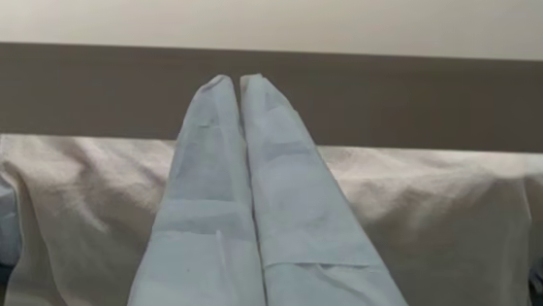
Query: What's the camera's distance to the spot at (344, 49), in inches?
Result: About 18.3 inches.
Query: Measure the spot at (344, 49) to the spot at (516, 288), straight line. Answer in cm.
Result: Estimated: 49.5 centimetres.
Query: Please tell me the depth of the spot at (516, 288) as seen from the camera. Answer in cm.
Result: 82.4 centimetres or so.
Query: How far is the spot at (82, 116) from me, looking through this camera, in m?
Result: Depth: 0.497 metres.
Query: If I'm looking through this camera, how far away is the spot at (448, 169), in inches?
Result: Close to 31.3 inches.
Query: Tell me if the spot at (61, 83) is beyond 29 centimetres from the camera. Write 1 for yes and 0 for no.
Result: 1
